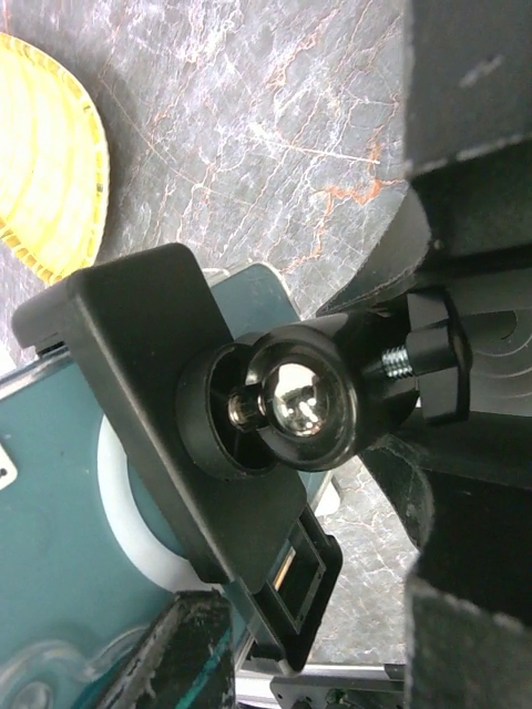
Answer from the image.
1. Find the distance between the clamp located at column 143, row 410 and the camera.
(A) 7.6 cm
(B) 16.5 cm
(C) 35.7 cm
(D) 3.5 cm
A
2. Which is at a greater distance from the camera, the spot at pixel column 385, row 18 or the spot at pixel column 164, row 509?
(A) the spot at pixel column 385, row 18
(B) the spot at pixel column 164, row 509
A
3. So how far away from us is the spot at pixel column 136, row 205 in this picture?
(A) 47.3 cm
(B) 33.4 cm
B
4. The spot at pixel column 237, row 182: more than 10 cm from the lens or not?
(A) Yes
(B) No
A
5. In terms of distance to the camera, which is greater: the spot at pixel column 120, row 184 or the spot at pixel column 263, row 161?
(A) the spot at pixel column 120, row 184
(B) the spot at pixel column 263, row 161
A
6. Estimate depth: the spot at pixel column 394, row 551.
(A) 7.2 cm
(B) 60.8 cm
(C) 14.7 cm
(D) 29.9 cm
D
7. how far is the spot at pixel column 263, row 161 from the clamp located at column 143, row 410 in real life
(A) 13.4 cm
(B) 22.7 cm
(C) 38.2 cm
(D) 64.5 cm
B
